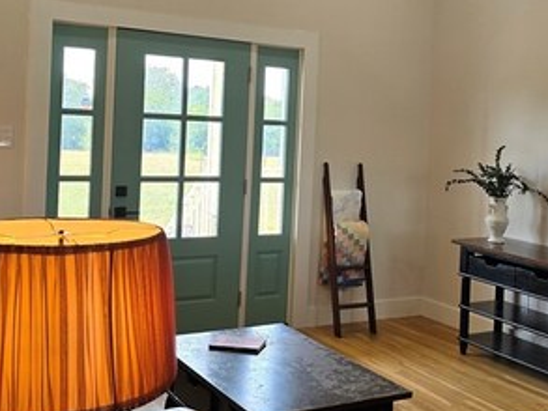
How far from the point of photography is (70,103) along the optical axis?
4.87m

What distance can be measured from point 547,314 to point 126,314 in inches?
168

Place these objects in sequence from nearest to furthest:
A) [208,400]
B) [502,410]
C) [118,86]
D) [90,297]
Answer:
[90,297] < [208,400] < [502,410] < [118,86]

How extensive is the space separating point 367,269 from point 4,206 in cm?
246

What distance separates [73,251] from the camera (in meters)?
1.15

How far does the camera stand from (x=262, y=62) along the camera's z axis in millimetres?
5408

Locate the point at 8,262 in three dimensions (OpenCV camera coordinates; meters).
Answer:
(-0.36, 0.08, 1.14)

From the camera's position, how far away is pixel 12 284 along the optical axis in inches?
44.9

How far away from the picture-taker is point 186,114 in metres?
5.20

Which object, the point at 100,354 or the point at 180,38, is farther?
the point at 180,38

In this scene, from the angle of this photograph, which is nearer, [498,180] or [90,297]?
[90,297]

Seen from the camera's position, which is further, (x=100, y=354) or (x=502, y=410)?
(x=502, y=410)

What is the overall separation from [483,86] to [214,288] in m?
2.39

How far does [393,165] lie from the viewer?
233 inches

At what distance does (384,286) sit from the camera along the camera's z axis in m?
5.99

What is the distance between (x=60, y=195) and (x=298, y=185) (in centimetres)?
158

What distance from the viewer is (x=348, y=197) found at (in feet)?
18.7

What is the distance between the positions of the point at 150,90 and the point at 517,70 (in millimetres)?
2467

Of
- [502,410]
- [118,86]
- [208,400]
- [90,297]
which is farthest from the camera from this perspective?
[118,86]

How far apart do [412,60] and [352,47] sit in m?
0.55

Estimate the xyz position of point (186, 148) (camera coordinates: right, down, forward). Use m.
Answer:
(-0.56, -0.38, 5.22)

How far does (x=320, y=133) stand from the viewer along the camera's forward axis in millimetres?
5592

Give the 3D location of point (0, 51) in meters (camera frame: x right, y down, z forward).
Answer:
(-1.55, -0.89, 4.67)
